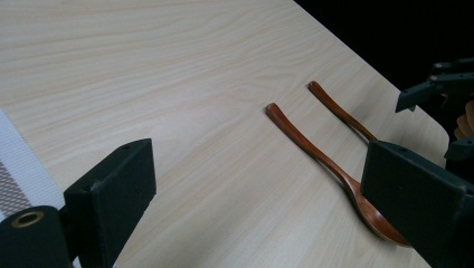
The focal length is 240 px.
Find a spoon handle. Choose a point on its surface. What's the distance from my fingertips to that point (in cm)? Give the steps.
Where the fingertips would meet: pixel (257, 150), depth ~ 11.4 cm
Spoon handle: pixel (351, 184), depth ~ 22.8 cm
Ahead = object depth - fingertip depth = 22.8 - 11.4 = 11.4 cm
Right of the fingertips ~ 9.8 cm
Down from the fingertips ~ 4.0 cm
Distance = sqrt(ahead**2 + right**2 + down**2) = sqrt(11.4**2 + 9.8**2 + 4.0**2) = 15.6 cm
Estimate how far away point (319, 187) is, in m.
0.227
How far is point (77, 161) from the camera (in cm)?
15.7
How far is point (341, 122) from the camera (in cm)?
30.4
